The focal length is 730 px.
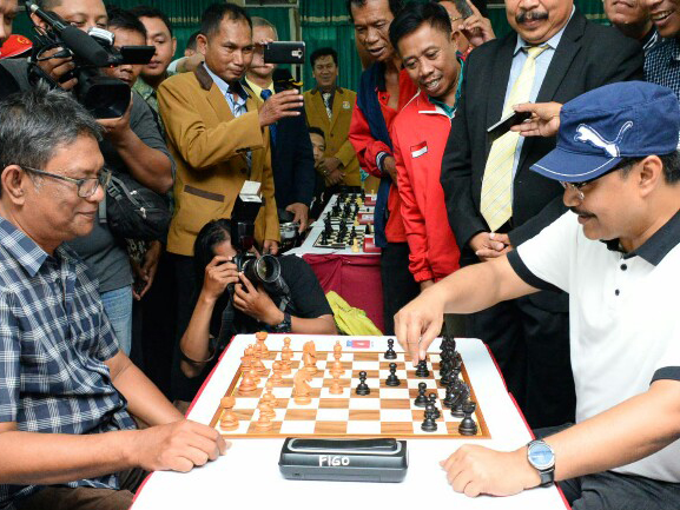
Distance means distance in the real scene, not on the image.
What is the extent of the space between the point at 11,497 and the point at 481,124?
74.8 inches

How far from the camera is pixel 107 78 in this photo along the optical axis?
2286mm

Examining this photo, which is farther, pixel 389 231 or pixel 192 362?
pixel 389 231

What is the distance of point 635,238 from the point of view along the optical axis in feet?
5.39

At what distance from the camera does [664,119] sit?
58.5 inches

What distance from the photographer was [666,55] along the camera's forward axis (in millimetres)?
2504

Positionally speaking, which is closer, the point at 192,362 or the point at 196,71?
the point at 192,362

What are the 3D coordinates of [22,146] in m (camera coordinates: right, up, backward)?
(-0.74, 0.25, -1.71)

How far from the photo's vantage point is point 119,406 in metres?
1.90

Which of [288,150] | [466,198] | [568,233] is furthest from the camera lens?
[288,150]

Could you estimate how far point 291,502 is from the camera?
4.30 feet

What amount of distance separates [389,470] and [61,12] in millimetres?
2263

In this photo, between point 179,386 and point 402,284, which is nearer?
point 179,386

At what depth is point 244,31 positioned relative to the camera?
3.46 metres

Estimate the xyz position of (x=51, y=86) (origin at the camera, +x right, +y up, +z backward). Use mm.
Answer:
(-855, 499, -2164)

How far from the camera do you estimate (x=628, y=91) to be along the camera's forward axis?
1.51 meters

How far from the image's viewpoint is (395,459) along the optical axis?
4.47 ft

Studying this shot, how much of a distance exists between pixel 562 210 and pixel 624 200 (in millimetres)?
870

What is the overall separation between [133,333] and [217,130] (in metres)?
0.97

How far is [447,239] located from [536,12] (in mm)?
1038

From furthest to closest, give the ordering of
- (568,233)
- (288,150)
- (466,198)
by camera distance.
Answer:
(288,150)
(466,198)
(568,233)

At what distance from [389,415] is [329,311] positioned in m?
1.22

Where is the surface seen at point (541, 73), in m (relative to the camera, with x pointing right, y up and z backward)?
(0.71, 0.64, -2.55)
